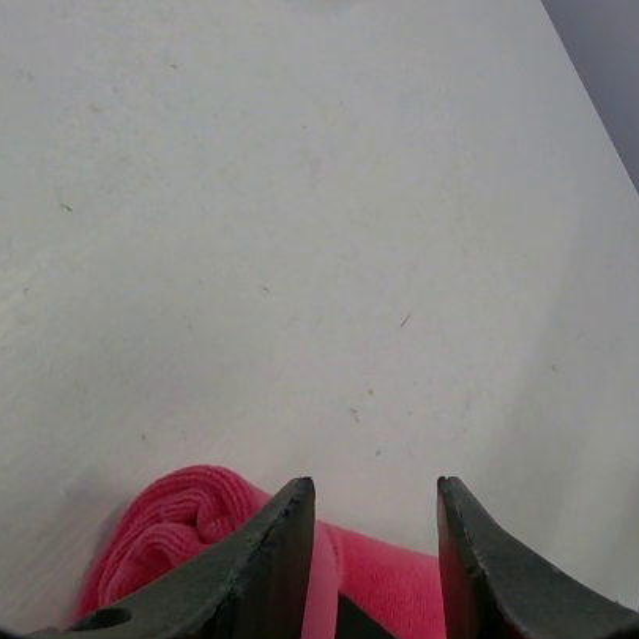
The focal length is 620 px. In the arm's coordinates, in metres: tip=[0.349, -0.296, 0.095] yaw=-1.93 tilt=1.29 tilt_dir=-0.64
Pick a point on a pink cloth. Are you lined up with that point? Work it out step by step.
Pink cloth: at (196, 505)
Spot straight below the gripper: (202, 516)
Gap right in the picture ≈ -0.019 m
Gap up in the picture ≈ -0.002 m
Picture right, in the arm's axes = (cos(yaw), sin(yaw)) = (cos(-1.93), sin(-1.93)) = (-0.352, -0.936)
Picture up, in the arm's axes = (-sin(yaw), cos(yaw)) = (0.936, -0.352)
Move = gap right × picture right + gap up × picture up = -0.019 × (-0.352, -0.936) + (-0.002) × (0.936, -0.352) = (0.005, 0.018) m
Goal = tip + move = (0.349, -0.296) + (0.005, 0.018) = (0.354, -0.278) m
Length of the move = √(0.005² + 0.018²) = 0.019 m
Lined up (within 0.02 m)? 0.019 < 0.02, so yes
